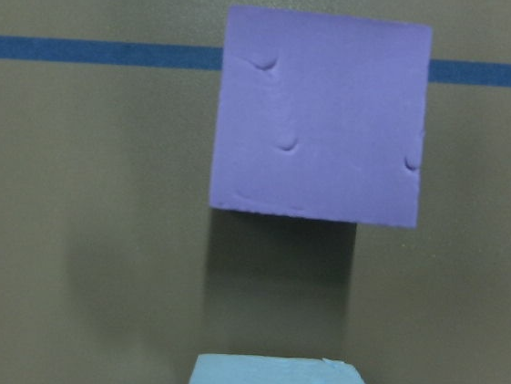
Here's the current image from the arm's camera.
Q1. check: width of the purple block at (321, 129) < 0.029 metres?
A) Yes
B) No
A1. B

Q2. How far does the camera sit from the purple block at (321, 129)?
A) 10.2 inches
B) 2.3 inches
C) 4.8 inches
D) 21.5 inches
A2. C

